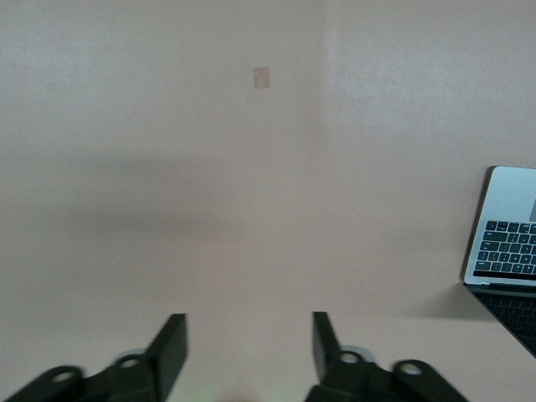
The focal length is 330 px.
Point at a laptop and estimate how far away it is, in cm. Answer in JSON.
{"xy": [499, 272], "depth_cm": 56.4}
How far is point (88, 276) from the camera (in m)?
0.572
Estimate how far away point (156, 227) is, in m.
0.548
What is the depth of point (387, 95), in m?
0.492
